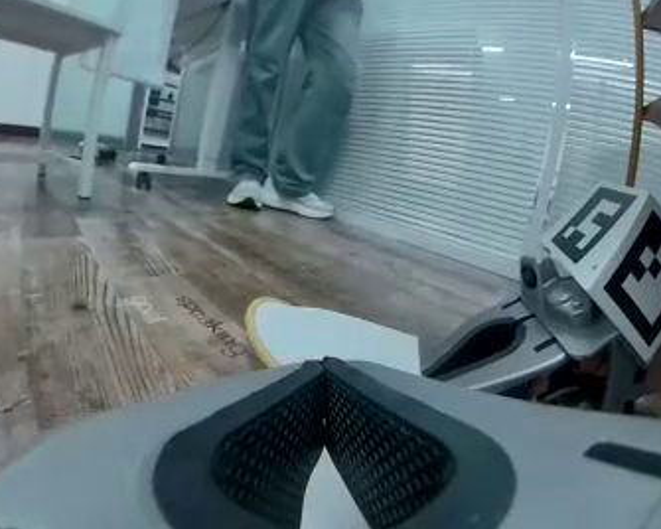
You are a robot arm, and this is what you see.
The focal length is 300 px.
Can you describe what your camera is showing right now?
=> A closed gripper is in the foreground above a wood-look floor, with a white rounded flat object just beyond it, a second gripper with a marker cube on the right, and someone's legs in white shoes near a wall of blinds.
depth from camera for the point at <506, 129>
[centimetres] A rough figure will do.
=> 70
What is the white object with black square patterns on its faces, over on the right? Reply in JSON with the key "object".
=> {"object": "cube with fiducial markers"}
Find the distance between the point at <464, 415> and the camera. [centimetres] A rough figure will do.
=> 8
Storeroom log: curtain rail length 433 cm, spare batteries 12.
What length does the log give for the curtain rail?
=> 433 cm
